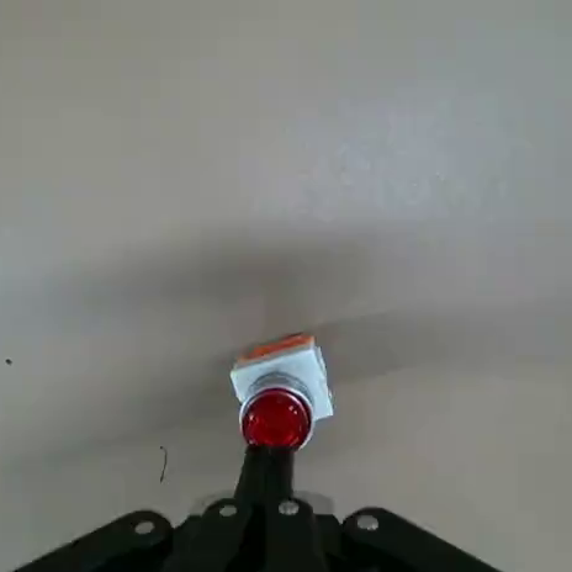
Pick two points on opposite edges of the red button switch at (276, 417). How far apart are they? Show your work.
Real span ≈ 2.4 cm
Opposite edges: (243, 416), (311, 420)
Span in pixels = √((311 - 243)² + (420 - 416)²) = 68 px
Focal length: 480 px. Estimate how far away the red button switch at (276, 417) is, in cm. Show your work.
Distance = focal length · real span / span in pixels = 480 · 2.4 / 68 = 16.9 cm
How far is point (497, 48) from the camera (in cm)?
21.7
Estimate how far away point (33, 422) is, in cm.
25.3
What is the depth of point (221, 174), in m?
0.23
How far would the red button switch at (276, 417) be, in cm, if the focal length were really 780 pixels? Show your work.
Distance = focal length · real span / span in pixels = 780 · 2.4 / 68 = 27.5 cm
